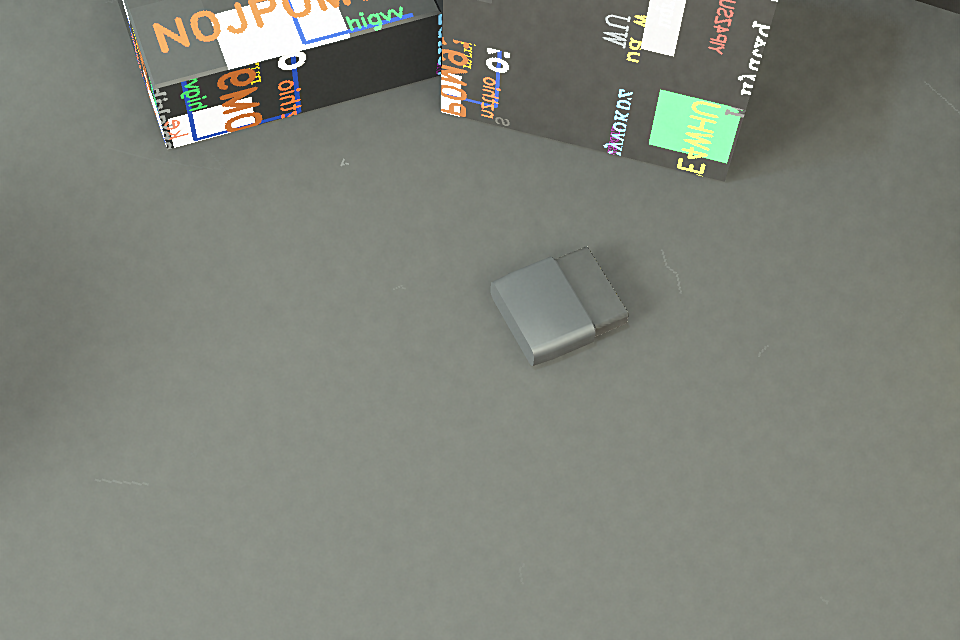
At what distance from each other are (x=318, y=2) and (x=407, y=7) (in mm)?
25

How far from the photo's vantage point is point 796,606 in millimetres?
408

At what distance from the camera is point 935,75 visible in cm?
49.3

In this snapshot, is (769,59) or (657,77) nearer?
(657,77)

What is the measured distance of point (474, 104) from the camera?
471mm

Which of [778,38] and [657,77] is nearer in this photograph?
[657,77]

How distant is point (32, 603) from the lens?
401mm

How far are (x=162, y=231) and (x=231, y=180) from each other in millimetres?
25

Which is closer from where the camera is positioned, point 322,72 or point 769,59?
point 322,72

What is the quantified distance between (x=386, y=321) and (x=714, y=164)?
0.346 ft

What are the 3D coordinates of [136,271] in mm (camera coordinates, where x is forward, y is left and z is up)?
(449, 96, 14)

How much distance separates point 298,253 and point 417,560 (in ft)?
0.320

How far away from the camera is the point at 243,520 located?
414mm

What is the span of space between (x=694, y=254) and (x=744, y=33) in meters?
0.071

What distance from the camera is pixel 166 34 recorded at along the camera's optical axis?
0.453 meters

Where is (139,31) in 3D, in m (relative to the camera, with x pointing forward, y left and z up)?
(0.453, 0.096, 0.081)

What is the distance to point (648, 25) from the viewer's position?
422 millimetres

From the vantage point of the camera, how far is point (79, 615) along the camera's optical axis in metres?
0.400

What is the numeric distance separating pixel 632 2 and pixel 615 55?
22 mm

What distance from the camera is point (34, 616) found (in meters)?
0.400

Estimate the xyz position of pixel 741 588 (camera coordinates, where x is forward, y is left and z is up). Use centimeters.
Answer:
(41.0, -6.6, -6.8)
